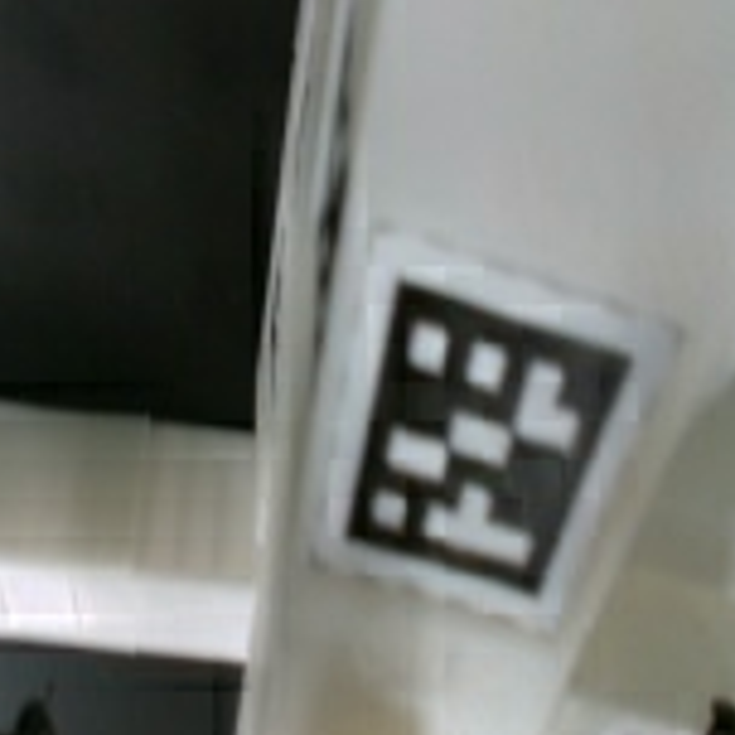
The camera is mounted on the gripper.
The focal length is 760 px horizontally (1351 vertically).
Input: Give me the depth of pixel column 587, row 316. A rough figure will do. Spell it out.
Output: Sixty-one millimetres
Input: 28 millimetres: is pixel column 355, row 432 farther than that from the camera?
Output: Yes
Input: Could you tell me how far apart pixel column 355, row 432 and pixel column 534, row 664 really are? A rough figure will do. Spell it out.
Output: Twenty-eight millimetres
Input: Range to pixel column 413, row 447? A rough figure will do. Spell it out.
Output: Sixty-eight millimetres
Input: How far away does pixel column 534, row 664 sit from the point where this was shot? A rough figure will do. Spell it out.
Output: Eighty-two millimetres
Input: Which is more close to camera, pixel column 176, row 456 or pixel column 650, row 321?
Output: Pixel column 650, row 321
